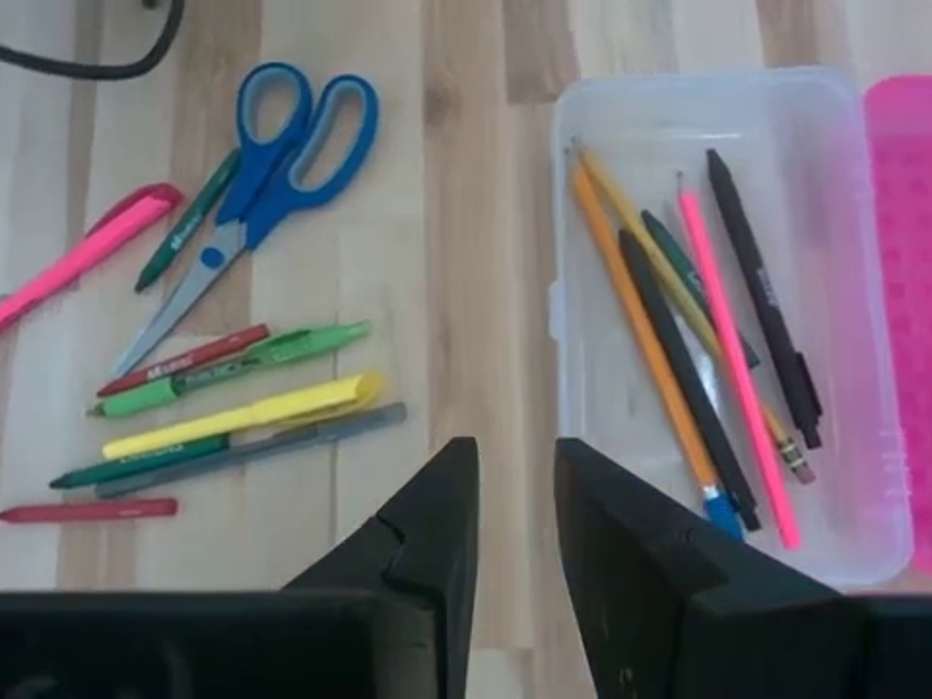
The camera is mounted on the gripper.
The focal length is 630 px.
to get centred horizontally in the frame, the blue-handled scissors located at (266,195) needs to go right.
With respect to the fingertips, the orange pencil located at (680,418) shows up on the right side of the frame.
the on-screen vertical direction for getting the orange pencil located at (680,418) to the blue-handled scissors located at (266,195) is up
